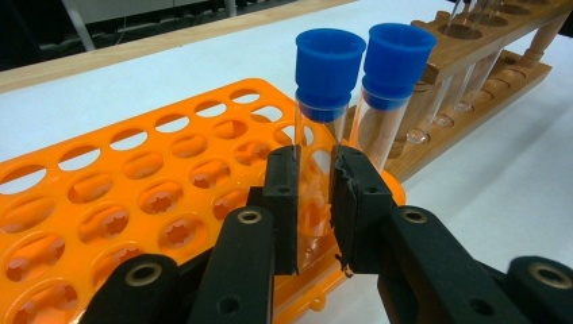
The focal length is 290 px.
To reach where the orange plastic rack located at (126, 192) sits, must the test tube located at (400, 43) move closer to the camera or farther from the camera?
farther
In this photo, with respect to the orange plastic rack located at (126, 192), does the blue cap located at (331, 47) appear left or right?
right
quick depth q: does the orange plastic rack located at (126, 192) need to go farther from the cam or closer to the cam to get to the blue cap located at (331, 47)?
closer
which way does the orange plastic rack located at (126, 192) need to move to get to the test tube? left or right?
right
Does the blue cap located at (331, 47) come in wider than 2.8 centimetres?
no
